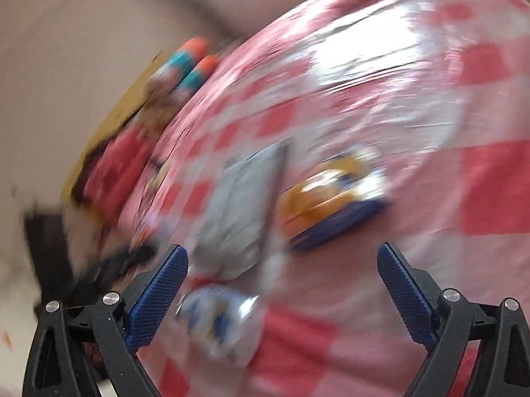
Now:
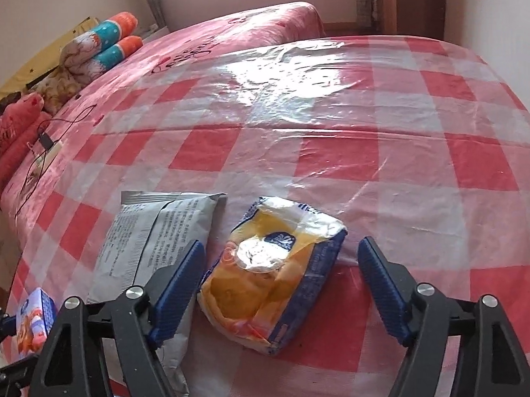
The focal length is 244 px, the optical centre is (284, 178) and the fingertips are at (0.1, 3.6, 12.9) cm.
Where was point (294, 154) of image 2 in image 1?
[334, 102]
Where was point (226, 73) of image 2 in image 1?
[290, 63]
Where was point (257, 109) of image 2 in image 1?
[311, 81]
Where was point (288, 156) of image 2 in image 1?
[330, 105]
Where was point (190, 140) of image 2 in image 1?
[269, 116]
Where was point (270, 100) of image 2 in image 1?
[320, 72]
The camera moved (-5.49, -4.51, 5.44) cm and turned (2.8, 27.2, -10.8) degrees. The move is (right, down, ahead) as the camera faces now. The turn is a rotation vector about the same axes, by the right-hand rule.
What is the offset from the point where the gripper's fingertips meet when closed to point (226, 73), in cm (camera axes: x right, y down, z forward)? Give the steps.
Match in image 1: (290, 63)
Lens distortion: too large to triangulate
Depth by eye ~ 29.5 cm
Right of the camera ~ -7.7 cm
Down from the camera ~ -14.0 cm
Offset = (right, down, depth) - fingertips = (-7.7, -14.0, 29.5) - (0.1, 3.6, 12.9) = (-7.8, -17.6, 16.6) cm
Is that point where the fingertips would close? no
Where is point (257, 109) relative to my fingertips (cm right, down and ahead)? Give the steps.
Match in image 1: (311, 81)
Lens distortion: too large to triangulate
Depth by eye ~ 22.1 cm
Right of the camera ~ -2.6 cm
Down from the camera ~ -6.5 cm
Offset = (right, down, depth) - fingertips = (-2.6, -6.5, 22.1) - (0.1, 3.6, 12.9) = (-2.7, -10.1, 9.2) cm
Is that point where the fingertips would close? no
